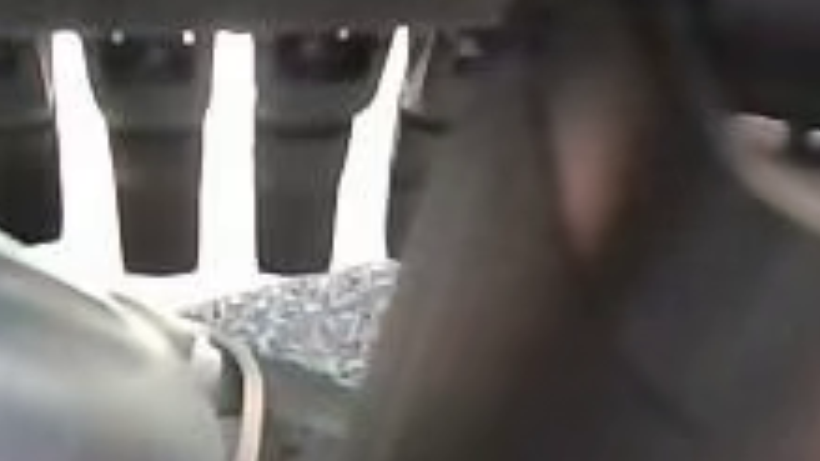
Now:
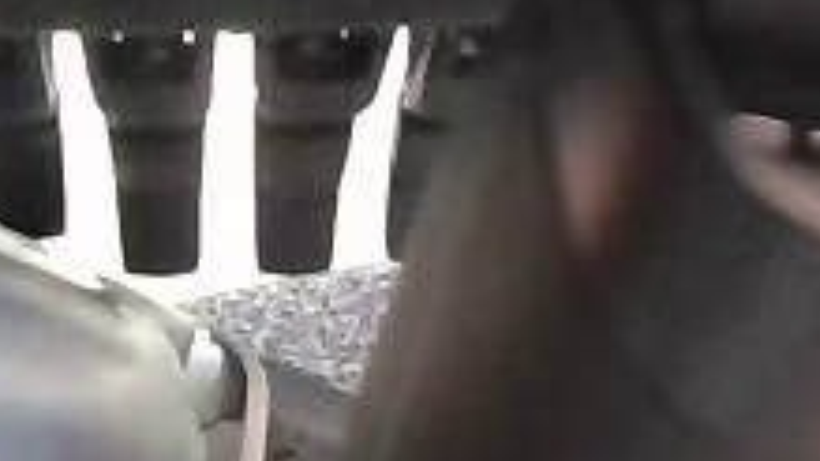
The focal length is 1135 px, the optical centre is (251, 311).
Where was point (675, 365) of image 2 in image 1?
on the gripper
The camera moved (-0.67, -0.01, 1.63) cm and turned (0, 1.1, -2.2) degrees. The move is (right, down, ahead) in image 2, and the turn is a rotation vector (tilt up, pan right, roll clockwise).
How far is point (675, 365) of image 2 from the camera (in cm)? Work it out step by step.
Match in image 1: it moves with the camera, so can't triangulate
Depth ≈ 6.1 cm
